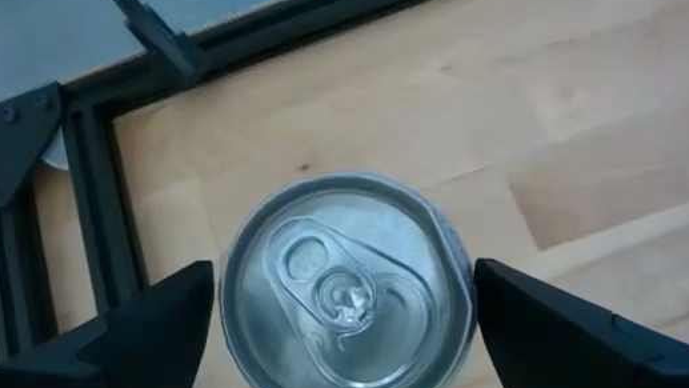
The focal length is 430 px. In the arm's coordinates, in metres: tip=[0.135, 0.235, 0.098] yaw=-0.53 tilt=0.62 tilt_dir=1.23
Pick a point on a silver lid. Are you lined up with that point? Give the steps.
Silver lid: at (343, 298)
Spot straight below the gripper: (335, 279)
Gap right in the picture ≈ 0.003 m
Gap up in the picture ≈ -0.005 m
Picture right, in the arm's axes = (cos(yaw), sin(yaw)) = (cos(-0.53), sin(-0.53)) = (0.863, -0.506)
Picture up, in the arm's axes = (-sin(yaw), cos(yaw)) = (0.506, 0.863)
Move = gap right · picture right + gap up · picture up = 0.003 · (0.863, -0.506) + (-0.005) · (0.506, 0.863) = (0.000, -0.006) m
Goal = tip + move = (0.135, 0.235) + (0.000, -0.006) = (0.135, 0.229) m
Distance to move = √(0.000² + (-0.006)²) = 0.006 m
Lined up (within 0.02 m)? 0.006 < 0.02, so yes
